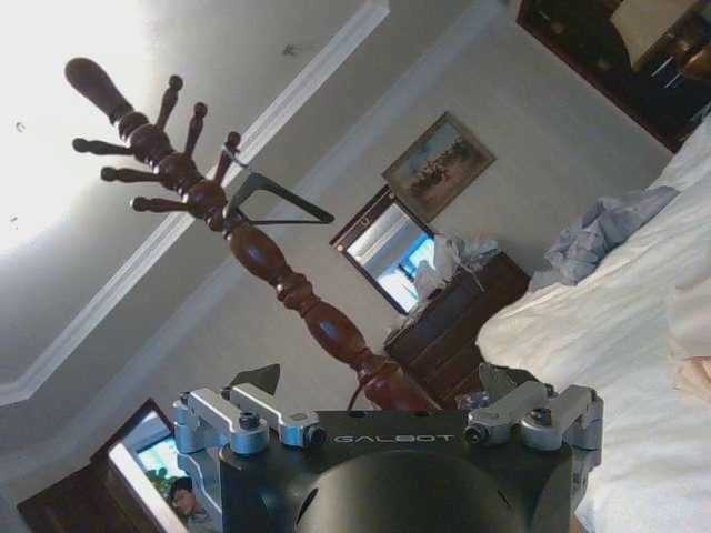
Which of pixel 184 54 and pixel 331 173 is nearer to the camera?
pixel 184 54

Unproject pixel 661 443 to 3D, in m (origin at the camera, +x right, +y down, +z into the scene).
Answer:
(0.282, 0.159, 0.403)

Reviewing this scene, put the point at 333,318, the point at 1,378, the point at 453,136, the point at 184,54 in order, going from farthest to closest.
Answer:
the point at 453,136 > the point at 1,378 > the point at 184,54 > the point at 333,318

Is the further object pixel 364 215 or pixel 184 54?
pixel 364 215

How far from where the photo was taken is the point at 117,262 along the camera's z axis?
10.171ft

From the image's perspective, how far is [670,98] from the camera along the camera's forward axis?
3.31 m

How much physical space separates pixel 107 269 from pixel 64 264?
357 millimetres

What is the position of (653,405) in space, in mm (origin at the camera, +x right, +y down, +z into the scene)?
(317, 143, 465)

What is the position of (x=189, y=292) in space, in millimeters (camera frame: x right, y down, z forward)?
(-1576, 191, 4085)

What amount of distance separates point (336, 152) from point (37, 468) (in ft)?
13.40

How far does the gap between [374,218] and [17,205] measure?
8.414 ft

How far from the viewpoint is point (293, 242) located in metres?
4.10

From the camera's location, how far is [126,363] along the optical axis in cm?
425.9

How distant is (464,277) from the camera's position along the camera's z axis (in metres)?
3.30

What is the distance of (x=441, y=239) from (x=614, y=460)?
3119 millimetres

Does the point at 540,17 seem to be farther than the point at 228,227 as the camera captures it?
Yes

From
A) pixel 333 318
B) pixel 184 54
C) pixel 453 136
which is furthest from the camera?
pixel 453 136

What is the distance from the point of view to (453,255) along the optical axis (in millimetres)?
3319

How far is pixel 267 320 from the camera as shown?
4.12 metres

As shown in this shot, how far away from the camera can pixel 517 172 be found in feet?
12.30

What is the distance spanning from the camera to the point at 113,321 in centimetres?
342.5

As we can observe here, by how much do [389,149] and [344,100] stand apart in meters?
0.68

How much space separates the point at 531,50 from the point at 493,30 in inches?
14.96
